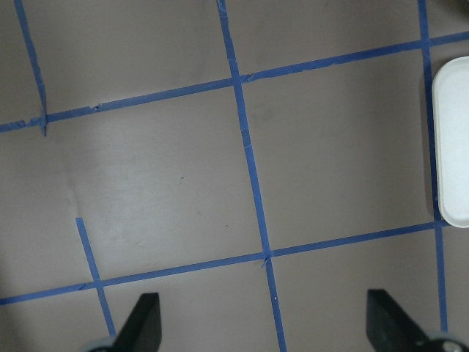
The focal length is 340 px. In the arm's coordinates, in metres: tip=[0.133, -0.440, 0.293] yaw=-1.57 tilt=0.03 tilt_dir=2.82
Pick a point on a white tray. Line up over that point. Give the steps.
White tray: pixel (451, 78)
Where the gripper would land: (247, 187)
Error right in the picture: about 0.259 m
Error up in the picture: about 0.135 m
Picture right, in the arm's axes = (cos(yaw), sin(yaw)) = (cos(-1.57), sin(-1.57)) = (0.001, -1.000)
Picture up, in the arm's axes = (-sin(yaw), cos(yaw)) = (1.000, 0.001)
Move = error right * picture right + error up * picture up = 0.259 * (0.001, -1.000) + 0.135 * (1.000, 0.001) = (0.135, -0.259) m
New position = tip + move = (0.133, -0.440) + (0.135, -0.259) = (0.268, -0.699) m
Distance to move = sqrt(0.135^2 + (-0.259)^2) = 0.292 m
Lined up already (within 0.02 m)? 0.292 >= 0.02, so no
